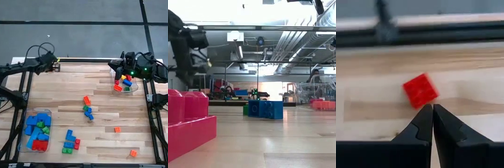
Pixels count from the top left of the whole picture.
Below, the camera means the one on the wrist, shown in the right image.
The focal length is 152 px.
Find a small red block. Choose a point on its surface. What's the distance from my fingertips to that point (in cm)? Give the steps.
Where the fingertips would meet: pixel (433, 111), depth ≈ 11.0 cm
Small red block: pixel (420, 90), depth ≈ 17.3 cm
Ahead = object depth − fingertip depth = 17.3 − 11.0 = 6.3 cm
Right of the fingertips ≈ -0.9 cm
Down from the fingertips ≈ -1.3 cm
Straight-line distance = √(ahead² + right² + down²) = √(6.3² + (-0.9)² + (-1.3)²) = 6.5 cm
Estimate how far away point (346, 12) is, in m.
0.20
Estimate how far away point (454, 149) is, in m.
0.06
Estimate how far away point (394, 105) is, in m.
0.18
